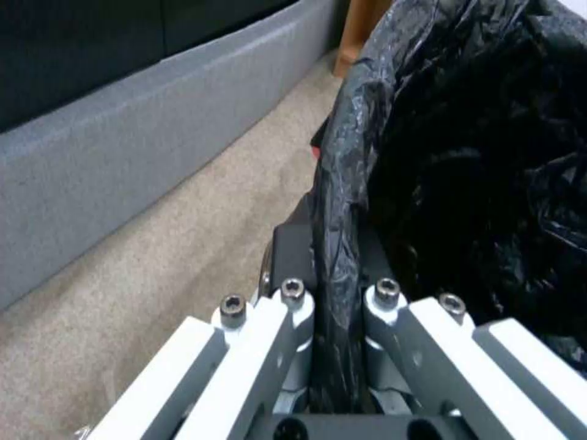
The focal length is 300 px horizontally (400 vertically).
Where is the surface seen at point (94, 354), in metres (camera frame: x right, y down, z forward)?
(-0.267, 0.136, 0.396)

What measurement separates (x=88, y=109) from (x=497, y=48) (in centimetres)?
43.3

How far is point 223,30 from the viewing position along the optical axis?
0.57m

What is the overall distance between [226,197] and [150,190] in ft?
0.47

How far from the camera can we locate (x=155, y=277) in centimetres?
47.7

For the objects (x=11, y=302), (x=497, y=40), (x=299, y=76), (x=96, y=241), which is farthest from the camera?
(x=299, y=76)

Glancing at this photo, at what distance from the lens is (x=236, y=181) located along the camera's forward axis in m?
0.64

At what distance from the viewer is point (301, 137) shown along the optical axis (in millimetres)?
790

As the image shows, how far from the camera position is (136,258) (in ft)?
1.60

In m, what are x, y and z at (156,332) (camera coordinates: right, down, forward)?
(-0.199, 0.123, 0.431)

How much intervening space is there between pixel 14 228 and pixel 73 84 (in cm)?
14.7

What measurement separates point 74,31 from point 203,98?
228 millimetres

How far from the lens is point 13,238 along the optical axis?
0.35m

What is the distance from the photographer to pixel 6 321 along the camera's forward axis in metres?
0.39

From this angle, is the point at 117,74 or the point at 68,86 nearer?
the point at 68,86

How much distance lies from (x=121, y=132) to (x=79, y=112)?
5.8cm

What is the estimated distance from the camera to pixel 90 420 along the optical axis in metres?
0.36

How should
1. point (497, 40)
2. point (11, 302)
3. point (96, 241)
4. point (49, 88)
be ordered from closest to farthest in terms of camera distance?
point (497, 40)
point (49, 88)
point (11, 302)
point (96, 241)

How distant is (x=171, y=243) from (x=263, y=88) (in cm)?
36.7

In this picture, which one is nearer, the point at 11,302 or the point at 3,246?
the point at 3,246

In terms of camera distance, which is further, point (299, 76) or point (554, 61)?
point (299, 76)

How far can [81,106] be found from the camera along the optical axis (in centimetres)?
37.4

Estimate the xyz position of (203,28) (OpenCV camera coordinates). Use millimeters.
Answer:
(-159, -255, 529)
